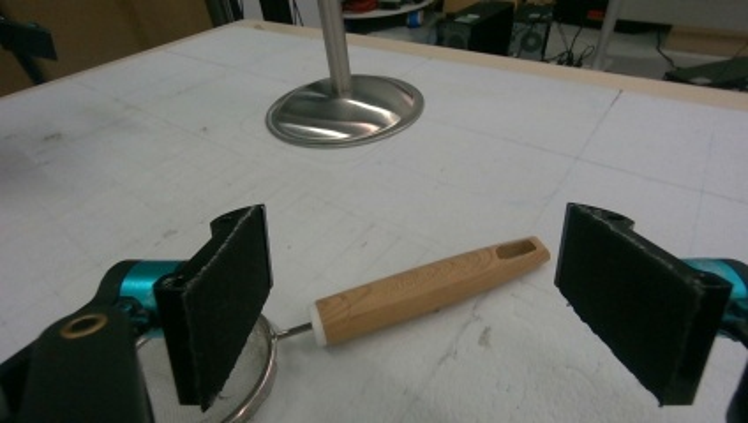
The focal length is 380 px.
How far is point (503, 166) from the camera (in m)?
0.270
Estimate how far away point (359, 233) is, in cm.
23.1
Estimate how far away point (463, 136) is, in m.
0.306
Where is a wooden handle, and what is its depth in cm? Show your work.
Location: (413, 293)
Edge pixels: (423, 266), (437, 308)
Apparent size = sqrt((437 - 423)**2 + (308 - 266)**2) = 44 px
Actual size ~ 2.0 cm
Depth = focal length * actual size / apparent size = 380 * 2.0 / 44 = 17.3 cm
